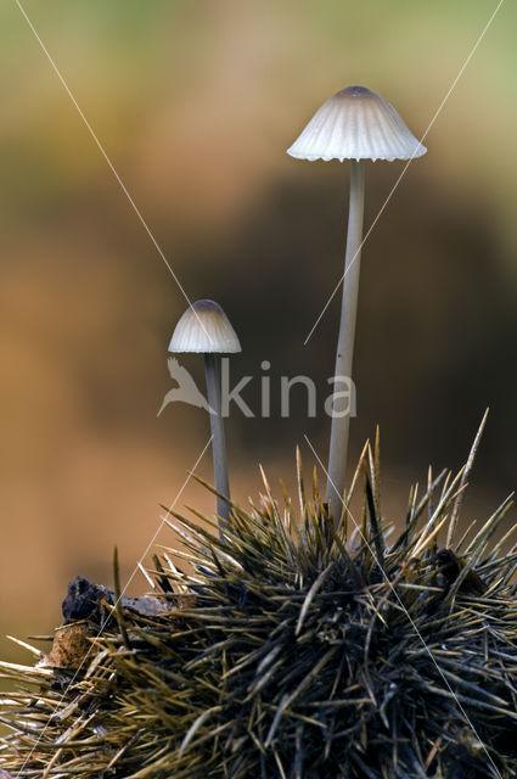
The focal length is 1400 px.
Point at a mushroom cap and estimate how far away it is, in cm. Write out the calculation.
Pixel: (357, 130)
Edges: (302, 130), (409, 130)
Span in the image = 409 - 302 = 107 px
Physical span ≈ 1.2 cm
Depth = focal length · physical span / span in the image = 1400 · 1.2 / 107 = 15.7 cm
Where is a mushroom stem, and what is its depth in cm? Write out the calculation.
Pixel: (348, 335)
Edges: (337, 521), (359, 160)
Span in the image = √((359 - 337)² + (521 - 160)²) = 362 px
Physical span ≈ 4.3 cm
Depth = focal length · physical span / span in the image = 1400 · 4.3 / 362 = 16.6 cm
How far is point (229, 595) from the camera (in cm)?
14.4
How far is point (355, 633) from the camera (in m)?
0.14
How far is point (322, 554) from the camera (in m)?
0.14
